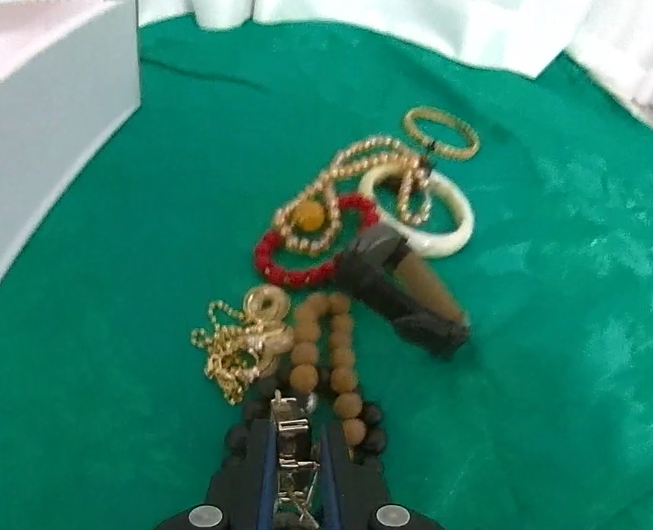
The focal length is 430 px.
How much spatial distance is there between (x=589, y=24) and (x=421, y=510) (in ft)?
2.738

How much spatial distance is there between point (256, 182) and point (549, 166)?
273 millimetres

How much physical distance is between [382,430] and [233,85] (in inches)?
11.92

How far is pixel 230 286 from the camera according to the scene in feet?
0.695

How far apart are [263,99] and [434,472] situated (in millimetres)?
299

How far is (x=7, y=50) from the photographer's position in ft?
0.802

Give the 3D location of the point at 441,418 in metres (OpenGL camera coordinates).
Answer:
(0.055, -0.070, -0.185)

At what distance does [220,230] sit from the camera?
0.234 metres

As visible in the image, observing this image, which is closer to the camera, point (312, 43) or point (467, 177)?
point (467, 177)

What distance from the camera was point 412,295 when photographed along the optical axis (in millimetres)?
208

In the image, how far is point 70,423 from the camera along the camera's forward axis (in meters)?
0.149

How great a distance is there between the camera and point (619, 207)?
358 mm

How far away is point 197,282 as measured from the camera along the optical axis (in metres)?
0.209

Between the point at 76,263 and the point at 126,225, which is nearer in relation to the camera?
the point at 76,263

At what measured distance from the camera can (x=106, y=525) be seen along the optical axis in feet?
0.415

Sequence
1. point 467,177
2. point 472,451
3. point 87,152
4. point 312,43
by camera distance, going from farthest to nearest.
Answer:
point 312,43 > point 467,177 > point 87,152 > point 472,451

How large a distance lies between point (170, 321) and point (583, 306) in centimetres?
26.0

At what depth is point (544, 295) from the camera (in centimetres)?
25.2

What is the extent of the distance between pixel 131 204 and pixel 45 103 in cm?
8.3

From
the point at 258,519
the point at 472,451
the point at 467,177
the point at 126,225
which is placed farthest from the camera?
the point at 467,177

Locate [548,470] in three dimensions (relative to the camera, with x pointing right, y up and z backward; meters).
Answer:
(0.115, -0.099, -0.176)

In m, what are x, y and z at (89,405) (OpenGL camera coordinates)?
(-0.103, -0.059, -0.157)
